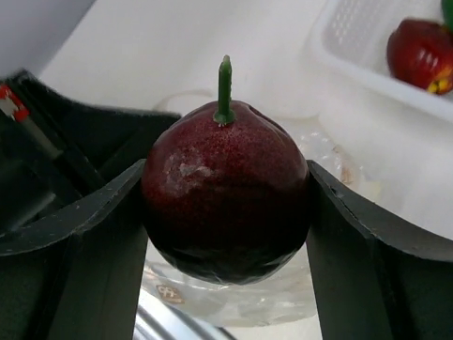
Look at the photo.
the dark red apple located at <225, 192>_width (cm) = 5.6
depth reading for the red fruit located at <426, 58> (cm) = 37.3
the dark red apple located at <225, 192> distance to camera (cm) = 10.5
